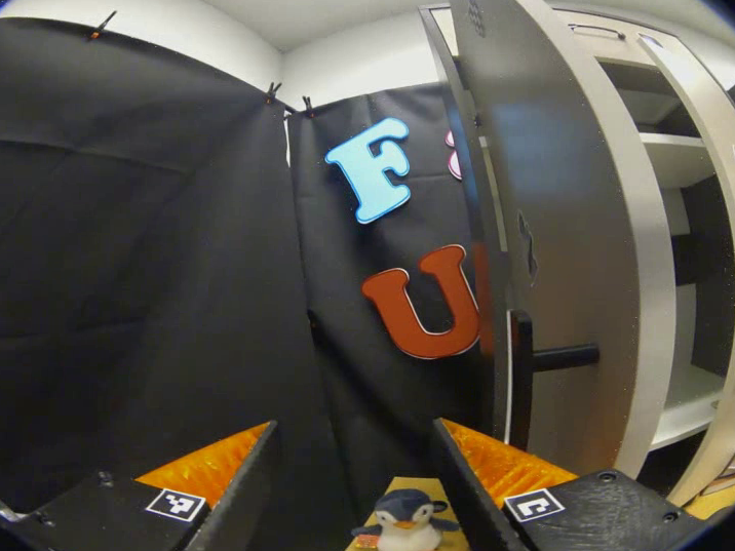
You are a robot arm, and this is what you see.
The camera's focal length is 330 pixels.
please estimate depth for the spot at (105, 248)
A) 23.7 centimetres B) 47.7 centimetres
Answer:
B
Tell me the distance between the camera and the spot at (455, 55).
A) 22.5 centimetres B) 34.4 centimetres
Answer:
B
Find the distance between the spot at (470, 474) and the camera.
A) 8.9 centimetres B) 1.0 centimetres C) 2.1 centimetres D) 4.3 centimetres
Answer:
A
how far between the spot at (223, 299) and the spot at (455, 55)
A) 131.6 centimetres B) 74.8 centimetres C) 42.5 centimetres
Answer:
B
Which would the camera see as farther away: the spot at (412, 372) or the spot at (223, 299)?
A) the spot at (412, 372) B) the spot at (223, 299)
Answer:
A
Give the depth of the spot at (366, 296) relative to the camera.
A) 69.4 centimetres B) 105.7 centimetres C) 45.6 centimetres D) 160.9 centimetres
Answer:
B
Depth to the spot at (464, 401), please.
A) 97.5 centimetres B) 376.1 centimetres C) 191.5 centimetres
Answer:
A
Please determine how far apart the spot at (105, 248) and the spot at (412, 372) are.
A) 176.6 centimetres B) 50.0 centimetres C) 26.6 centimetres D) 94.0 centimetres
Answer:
D
